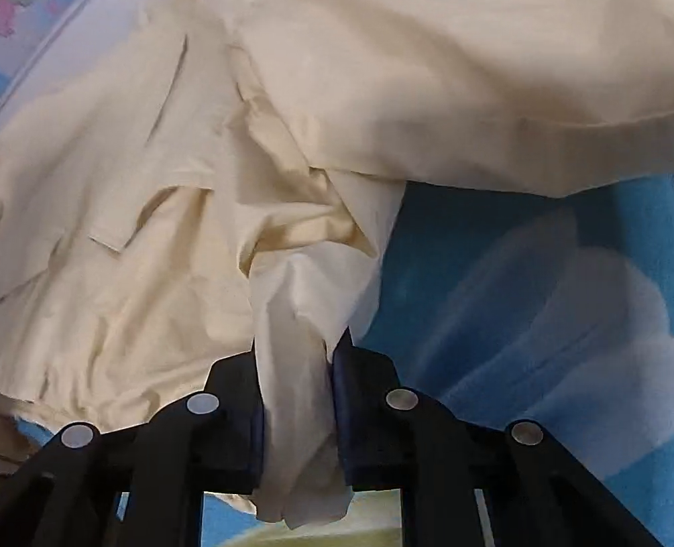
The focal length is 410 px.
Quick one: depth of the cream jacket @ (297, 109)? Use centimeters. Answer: Approximately 13.7cm
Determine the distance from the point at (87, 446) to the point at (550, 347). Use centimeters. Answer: Approximately 12.2cm
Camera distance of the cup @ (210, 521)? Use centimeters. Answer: No cup in this image
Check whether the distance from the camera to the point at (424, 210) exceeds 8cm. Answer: Yep
